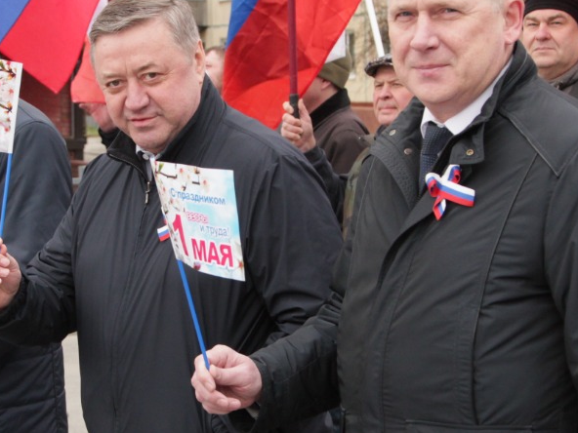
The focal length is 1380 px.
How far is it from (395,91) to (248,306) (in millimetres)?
2810

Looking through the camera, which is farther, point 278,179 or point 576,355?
point 278,179

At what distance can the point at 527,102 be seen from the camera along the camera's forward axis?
2.69m

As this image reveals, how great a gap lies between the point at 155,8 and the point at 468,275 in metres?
1.04

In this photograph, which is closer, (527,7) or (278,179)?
(278,179)

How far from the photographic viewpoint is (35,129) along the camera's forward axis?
3.80 metres

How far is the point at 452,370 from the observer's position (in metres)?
2.55

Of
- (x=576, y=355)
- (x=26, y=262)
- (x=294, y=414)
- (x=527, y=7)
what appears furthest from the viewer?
(x=527, y=7)

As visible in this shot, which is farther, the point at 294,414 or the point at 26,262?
the point at 26,262

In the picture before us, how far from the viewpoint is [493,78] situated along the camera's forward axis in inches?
108

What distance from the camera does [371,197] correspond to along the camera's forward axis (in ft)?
9.40

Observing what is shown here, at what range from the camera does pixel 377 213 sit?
9.22 feet

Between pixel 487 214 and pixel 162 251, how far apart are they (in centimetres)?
84

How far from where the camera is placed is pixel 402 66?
276 cm

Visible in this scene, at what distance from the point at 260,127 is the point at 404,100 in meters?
2.49

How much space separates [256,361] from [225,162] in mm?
508

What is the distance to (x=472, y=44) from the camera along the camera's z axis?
269 centimetres

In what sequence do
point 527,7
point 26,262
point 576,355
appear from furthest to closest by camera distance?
point 527,7, point 26,262, point 576,355

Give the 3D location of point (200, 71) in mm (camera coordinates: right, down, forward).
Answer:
(-207, -339, 3239)

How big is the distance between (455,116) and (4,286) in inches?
46.0

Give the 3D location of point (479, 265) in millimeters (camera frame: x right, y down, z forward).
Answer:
(345, 90, 2553)

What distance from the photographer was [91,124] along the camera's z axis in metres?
43.7

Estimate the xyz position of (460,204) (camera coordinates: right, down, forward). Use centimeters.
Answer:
(32, -2, 262)
